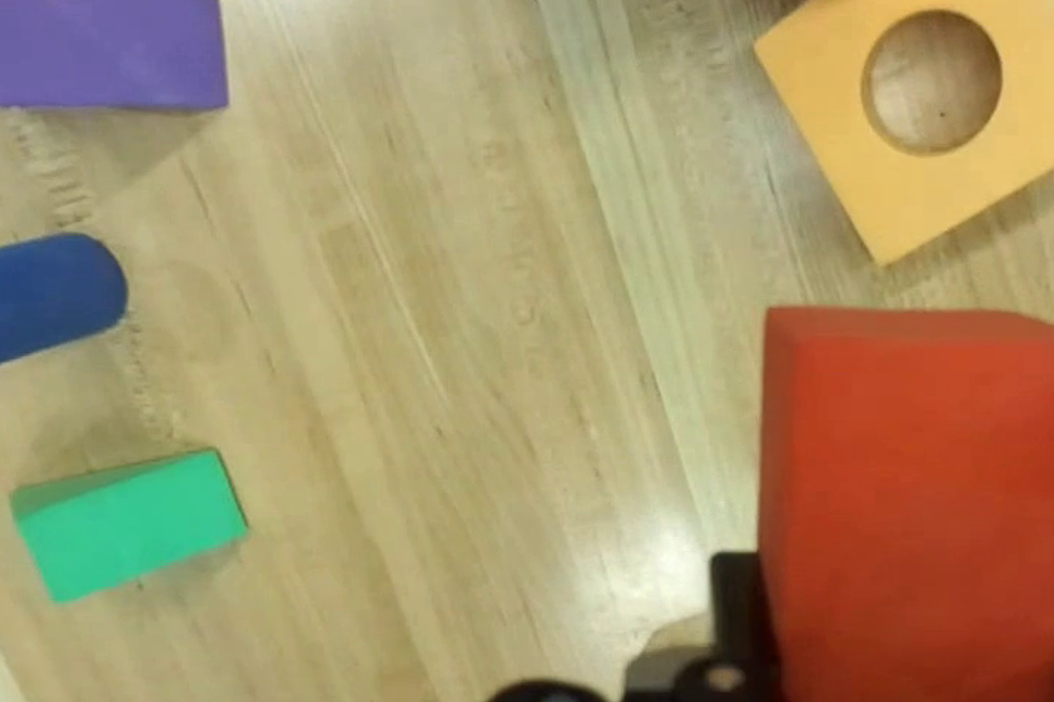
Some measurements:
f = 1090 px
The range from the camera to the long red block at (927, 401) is 12.7 cm.
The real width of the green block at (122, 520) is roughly 4.1 cm.
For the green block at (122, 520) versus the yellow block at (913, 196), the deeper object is the green block.
